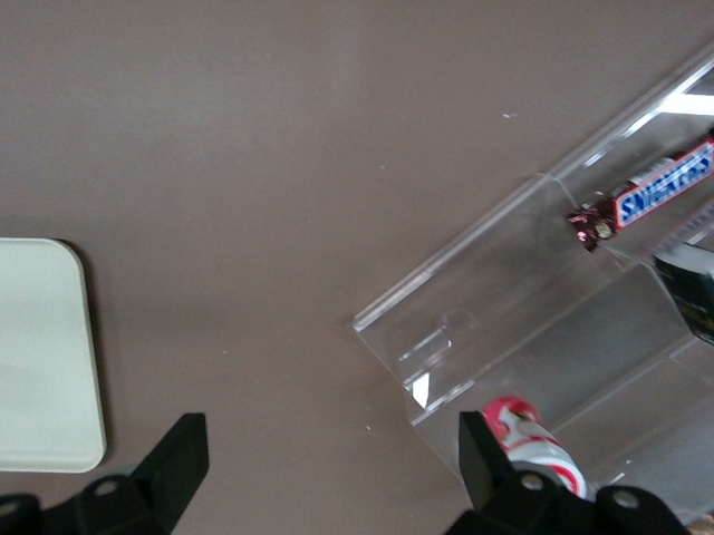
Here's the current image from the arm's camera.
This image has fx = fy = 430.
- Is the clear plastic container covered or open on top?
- The clear plastic container is open on top.
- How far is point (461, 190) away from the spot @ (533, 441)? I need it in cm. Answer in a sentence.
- That's roughly 22.7 cm.
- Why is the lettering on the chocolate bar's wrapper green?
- It isn't green; it's blue.
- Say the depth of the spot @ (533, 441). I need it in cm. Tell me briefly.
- 29.6 cm or so.
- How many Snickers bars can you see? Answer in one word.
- One
